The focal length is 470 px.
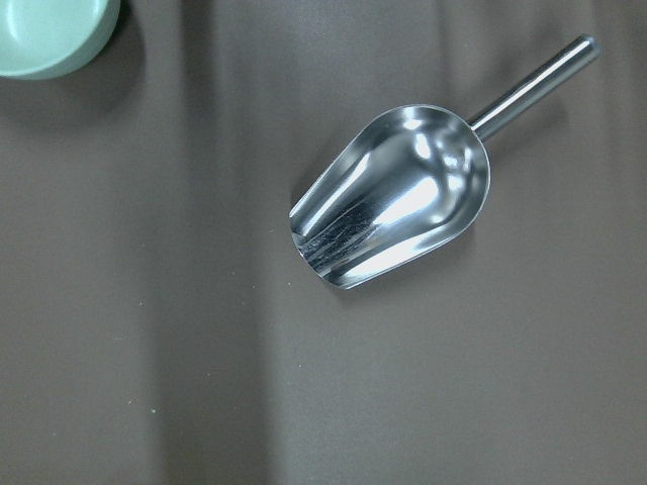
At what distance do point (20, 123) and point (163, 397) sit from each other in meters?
0.238

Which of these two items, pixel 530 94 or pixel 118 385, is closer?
pixel 530 94

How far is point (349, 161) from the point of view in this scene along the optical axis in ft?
1.081

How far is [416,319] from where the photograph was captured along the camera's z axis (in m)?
0.356

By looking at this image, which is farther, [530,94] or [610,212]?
[610,212]

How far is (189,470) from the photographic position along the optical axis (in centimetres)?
35.9

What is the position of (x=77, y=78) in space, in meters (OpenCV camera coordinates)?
(-0.190, -0.125, 0.359)

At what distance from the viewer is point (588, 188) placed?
35.3cm

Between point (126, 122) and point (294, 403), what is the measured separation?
0.823ft

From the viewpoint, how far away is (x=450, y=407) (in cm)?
35.5

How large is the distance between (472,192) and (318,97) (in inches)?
5.32

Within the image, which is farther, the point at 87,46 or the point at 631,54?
the point at 631,54

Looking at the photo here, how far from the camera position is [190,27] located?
1.173 feet

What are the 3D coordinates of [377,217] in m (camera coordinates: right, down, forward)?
(0.038, -0.017, 0.337)

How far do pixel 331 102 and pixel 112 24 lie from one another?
165mm

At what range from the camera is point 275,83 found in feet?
1.169

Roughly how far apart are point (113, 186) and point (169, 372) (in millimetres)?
149

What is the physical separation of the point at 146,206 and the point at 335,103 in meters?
0.165

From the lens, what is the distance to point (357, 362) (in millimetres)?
356

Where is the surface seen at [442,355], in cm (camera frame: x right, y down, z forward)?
(8.9, 8.7, 35.5)

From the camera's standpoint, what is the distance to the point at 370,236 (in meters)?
0.338
